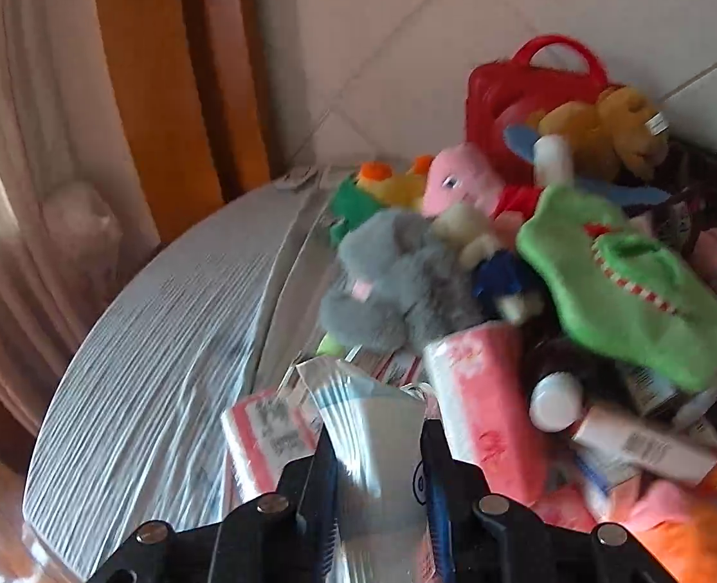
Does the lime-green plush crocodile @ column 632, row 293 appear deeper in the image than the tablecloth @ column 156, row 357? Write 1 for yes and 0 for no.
0

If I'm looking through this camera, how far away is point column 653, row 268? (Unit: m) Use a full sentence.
The camera sees point column 653, row 268 at a depth of 0.247 m.

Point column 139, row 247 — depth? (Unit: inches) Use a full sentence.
Relative to the camera, point column 139, row 247 sits at a depth of 44.5 in.

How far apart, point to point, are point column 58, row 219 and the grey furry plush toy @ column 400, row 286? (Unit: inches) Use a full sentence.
The distance separating point column 58, row 219 and the grey furry plush toy @ column 400, row 286 is roughly 44.4 in.

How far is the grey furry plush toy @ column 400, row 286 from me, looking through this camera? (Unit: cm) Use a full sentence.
The estimated depth of the grey furry plush toy @ column 400, row 286 from the camera is 27.3 cm.

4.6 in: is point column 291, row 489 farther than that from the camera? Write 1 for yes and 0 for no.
0

